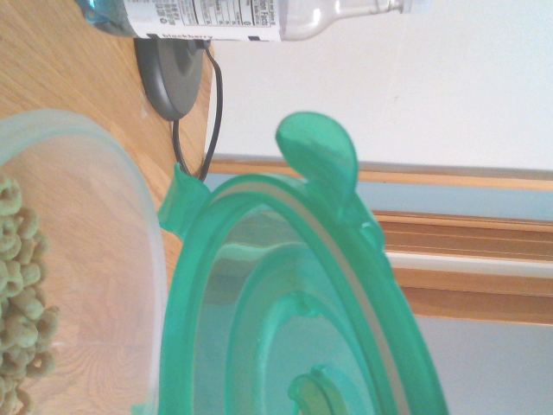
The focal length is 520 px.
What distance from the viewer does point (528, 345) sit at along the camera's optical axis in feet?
6.626

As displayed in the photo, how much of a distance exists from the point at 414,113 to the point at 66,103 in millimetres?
542

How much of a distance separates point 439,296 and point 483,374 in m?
0.327

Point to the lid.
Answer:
(294,321)

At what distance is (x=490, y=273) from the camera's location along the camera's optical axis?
6.694 feet

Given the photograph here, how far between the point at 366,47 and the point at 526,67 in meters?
0.199

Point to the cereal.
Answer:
(18, 294)

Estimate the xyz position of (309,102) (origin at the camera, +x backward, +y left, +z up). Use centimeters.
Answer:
(-73.7, -4.5, 14.1)

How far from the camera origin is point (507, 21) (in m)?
0.589

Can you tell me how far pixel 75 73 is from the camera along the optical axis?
315 mm

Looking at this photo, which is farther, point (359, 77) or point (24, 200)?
point (359, 77)

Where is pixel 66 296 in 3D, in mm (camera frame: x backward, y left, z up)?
(-321, 128, -57)

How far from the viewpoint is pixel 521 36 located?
60.7 cm

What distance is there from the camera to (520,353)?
2016mm

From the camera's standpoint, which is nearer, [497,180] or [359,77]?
[359,77]

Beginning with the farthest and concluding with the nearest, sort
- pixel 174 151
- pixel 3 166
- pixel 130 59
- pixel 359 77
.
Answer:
pixel 359 77 → pixel 174 151 → pixel 130 59 → pixel 3 166

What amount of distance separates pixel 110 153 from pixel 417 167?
603 millimetres

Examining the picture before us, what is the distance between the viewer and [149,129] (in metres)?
0.436

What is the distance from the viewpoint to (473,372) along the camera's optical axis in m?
2.021
